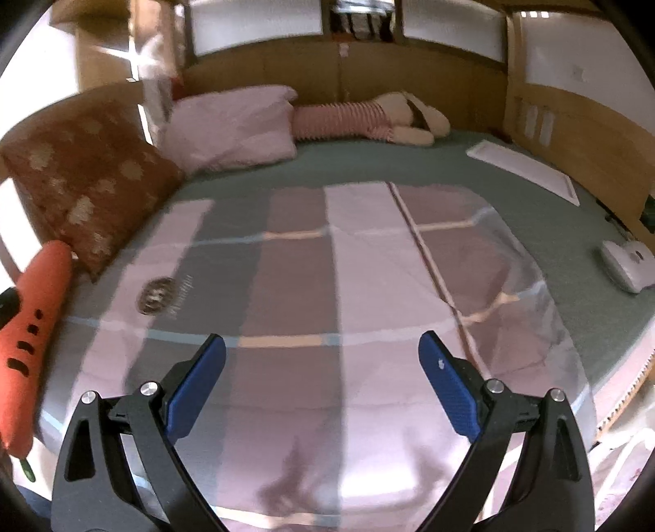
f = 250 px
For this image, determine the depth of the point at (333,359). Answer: 26.6 centimetres
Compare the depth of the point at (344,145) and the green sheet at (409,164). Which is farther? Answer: the point at (344,145)
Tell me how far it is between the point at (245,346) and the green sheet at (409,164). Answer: 66.6 centimetres
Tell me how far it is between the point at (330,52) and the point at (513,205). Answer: 109.8 centimetres
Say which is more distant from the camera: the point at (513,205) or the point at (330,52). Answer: the point at (330,52)
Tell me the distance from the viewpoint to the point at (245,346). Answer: 28.3 centimetres
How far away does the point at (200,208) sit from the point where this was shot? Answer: 55.1 centimetres
